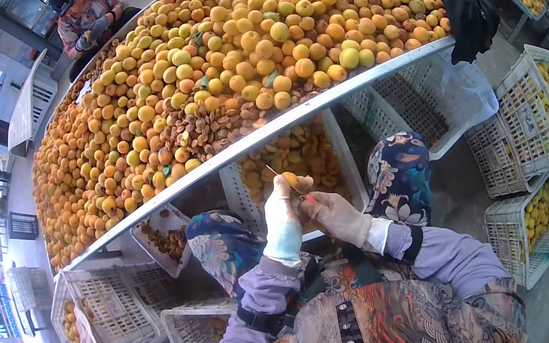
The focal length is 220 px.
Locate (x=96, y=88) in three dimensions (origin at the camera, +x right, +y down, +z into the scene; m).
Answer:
(-0.558, -0.273, 0.499)

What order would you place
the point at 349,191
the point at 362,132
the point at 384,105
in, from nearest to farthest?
the point at 384,105, the point at 349,191, the point at 362,132

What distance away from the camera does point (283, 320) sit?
0.979 feet

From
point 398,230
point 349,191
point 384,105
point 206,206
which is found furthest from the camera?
point 206,206

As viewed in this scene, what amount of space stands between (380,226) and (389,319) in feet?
0.470

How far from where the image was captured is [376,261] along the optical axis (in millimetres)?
360

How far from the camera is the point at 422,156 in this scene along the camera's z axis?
336mm

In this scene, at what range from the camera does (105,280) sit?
1.925 feet

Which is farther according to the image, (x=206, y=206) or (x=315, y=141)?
(x=206, y=206)

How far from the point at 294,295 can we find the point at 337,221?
168mm

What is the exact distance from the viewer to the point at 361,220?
1.024ft

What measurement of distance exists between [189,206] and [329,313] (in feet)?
2.896

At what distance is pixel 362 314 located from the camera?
242 millimetres

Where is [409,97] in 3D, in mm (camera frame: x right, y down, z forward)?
(587, -325, 796)

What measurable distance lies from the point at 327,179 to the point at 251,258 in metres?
0.391

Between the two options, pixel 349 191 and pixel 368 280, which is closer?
pixel 368 280

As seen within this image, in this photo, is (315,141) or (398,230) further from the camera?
(315,141)

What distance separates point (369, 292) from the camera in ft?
0.897

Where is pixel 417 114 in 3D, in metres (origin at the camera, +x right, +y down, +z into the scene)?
(0.607, -0.247, 0.779)

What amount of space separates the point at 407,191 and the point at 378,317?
22.4 cm

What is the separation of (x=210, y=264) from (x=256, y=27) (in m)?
0.549

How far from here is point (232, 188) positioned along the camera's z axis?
648 millimetres

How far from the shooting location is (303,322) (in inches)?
9.36
